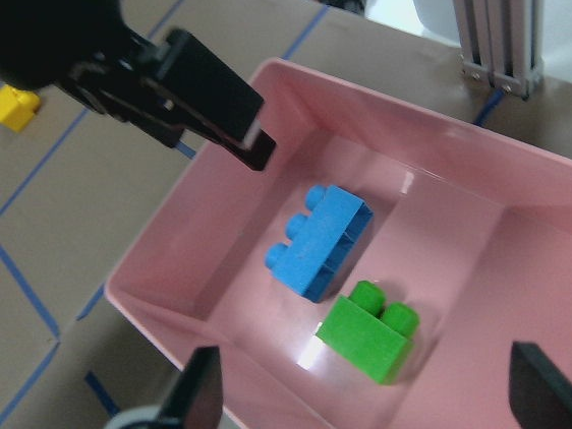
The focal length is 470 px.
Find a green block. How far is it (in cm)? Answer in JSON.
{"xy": [377, 343], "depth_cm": 35.4}
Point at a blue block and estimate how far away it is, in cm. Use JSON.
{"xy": [306, 265], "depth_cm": 39.7}
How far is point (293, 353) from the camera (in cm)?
40.5
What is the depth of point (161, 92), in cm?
21.4
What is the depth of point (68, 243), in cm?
55.9
